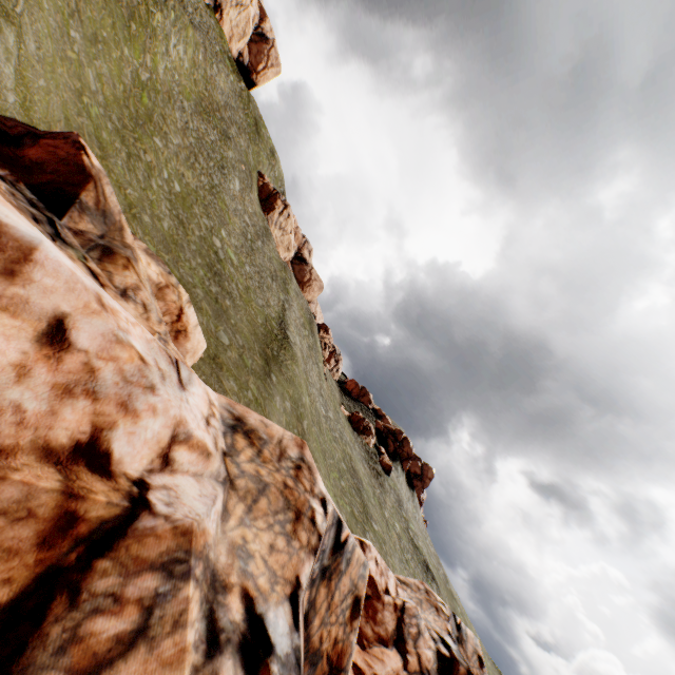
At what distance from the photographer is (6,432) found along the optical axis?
314 centimetres

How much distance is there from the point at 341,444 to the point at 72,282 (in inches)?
1752

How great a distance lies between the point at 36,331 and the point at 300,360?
35881 mm

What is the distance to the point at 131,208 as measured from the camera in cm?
2030

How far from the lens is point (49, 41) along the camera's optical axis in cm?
1509

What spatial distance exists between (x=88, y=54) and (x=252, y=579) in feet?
91.7

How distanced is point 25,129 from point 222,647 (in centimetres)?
1642

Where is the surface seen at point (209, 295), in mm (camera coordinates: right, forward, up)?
(-9759, 25703, 3173)

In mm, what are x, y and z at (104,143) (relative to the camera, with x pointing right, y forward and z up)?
(-13587, 19719, 11307)

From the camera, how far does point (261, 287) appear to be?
132 feet

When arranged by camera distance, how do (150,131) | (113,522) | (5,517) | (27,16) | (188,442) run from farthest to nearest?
(150,131) > (27,16) > (188,442) > (113,522) > (5,517)

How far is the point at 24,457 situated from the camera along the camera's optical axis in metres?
3.29

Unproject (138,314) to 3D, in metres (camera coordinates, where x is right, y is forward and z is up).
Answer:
(-6.44, 10.94, 0.73)

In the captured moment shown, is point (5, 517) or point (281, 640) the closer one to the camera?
point (5, 517)

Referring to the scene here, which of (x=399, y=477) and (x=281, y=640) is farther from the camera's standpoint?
(x=399, y=477)

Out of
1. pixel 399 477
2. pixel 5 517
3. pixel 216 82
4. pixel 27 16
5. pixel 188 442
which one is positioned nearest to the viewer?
pixel 5 517

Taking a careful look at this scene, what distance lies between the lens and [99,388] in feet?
12.5

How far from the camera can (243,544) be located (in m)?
5.43

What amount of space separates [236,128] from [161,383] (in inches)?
2531

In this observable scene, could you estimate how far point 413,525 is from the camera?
5694cm

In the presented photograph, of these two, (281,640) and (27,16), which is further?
(27,16)

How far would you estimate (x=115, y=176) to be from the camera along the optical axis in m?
19.9

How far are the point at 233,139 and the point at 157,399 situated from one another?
192ft
